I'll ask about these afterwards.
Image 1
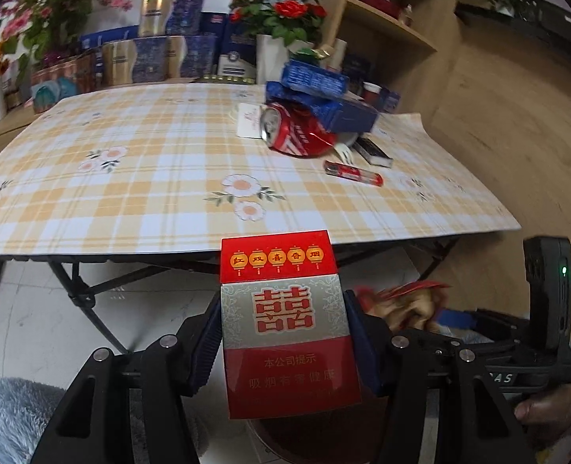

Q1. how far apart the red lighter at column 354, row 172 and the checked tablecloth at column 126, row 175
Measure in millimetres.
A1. ~268 mm.

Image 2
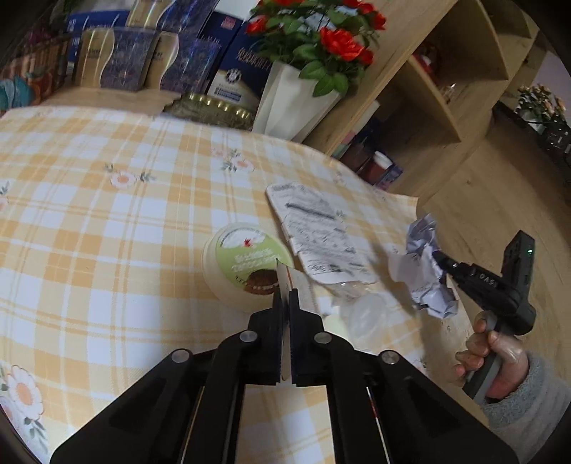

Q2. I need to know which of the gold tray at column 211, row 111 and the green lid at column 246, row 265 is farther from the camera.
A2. The gold tray.

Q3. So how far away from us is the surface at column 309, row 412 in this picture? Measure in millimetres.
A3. ~138 mm.

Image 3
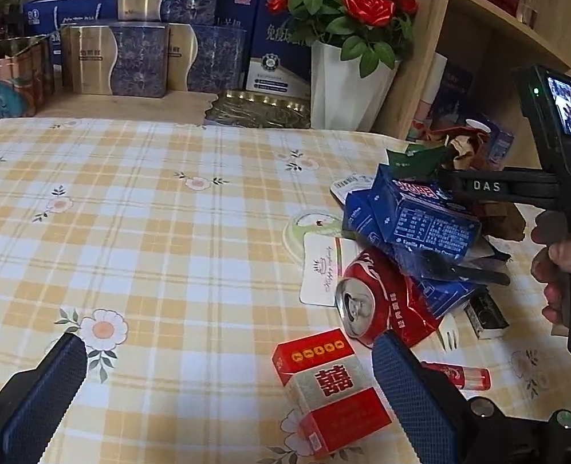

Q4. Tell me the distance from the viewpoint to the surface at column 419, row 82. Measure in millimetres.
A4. ~581 mm.

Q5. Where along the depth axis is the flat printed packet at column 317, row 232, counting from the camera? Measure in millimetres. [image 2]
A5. ~253 mm.

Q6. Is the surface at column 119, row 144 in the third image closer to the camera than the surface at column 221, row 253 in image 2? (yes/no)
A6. No.

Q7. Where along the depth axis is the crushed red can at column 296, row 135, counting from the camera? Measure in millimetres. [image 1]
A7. ~286 mm.

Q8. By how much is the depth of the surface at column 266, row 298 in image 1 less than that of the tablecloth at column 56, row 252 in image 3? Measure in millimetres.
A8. 180 mm.

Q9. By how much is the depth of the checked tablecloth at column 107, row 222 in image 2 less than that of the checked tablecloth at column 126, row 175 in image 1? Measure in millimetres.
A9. 61 mm.

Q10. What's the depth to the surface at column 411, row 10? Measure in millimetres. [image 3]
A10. ~534 mm.

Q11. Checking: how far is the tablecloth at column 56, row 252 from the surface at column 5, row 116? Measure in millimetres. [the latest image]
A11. ~448 mm.

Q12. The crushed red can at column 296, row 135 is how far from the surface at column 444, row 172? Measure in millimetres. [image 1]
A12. ~403 mm.

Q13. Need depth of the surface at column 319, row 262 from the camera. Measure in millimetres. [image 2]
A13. ~203 mm.

